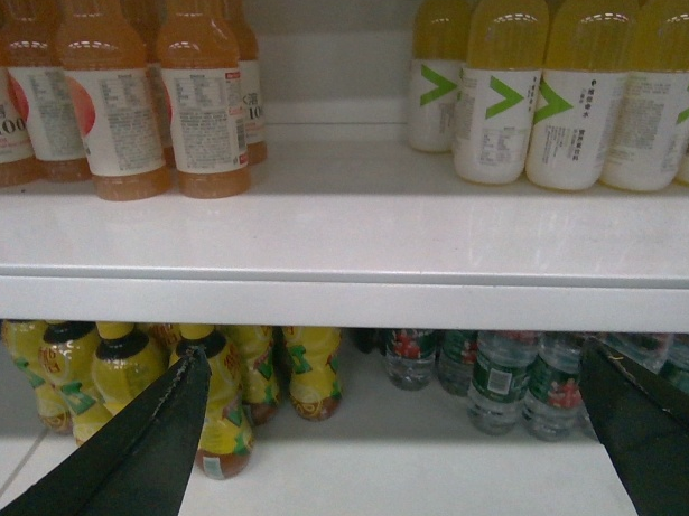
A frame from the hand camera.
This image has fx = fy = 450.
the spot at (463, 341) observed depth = 54.8cm
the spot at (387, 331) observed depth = 61.6cm
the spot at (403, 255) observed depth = 30.2cm
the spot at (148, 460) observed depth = 7.3cm
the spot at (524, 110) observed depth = 38.3cm
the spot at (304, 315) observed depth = 28.8cm
